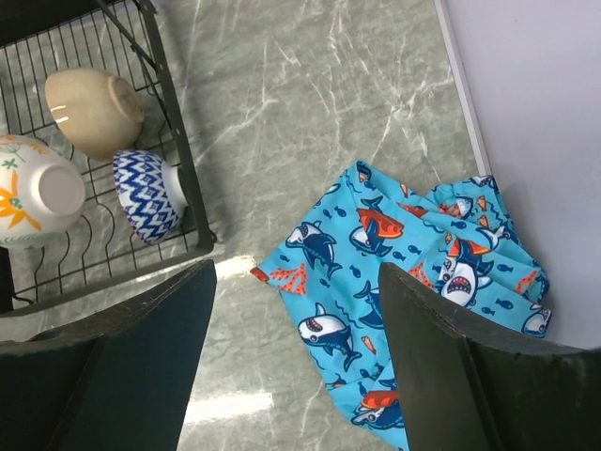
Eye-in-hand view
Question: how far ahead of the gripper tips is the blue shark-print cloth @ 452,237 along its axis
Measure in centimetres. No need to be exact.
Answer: About 17 centimeters.

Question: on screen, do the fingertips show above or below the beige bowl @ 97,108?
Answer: Below.

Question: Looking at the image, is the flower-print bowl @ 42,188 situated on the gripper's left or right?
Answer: Left.

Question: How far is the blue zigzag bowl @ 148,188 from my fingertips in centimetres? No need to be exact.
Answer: About 30 centimeters.

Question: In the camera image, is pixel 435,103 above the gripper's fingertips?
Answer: Yes.

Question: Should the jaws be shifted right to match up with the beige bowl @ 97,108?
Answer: No.

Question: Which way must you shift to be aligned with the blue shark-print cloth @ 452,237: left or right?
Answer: Right.

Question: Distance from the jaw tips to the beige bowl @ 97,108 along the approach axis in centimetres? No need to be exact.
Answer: About 29 centimeters.

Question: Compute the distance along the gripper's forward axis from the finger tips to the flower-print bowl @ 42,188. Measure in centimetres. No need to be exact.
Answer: About 18 centimeters.

